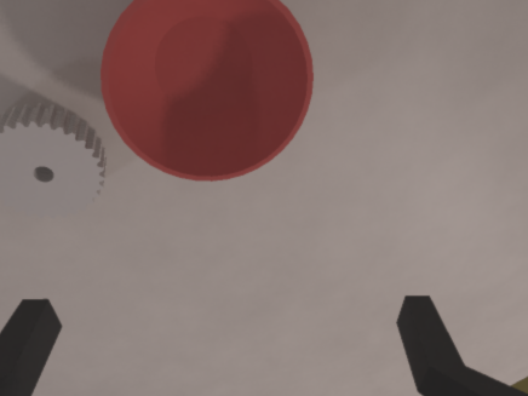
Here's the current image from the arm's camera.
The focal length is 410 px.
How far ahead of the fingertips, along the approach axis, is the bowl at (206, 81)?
132 mm forward.

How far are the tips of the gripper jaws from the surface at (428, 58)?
200 mm away.

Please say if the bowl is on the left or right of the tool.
Left!

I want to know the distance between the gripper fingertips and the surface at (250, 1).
Around 137 mm, I'd say.

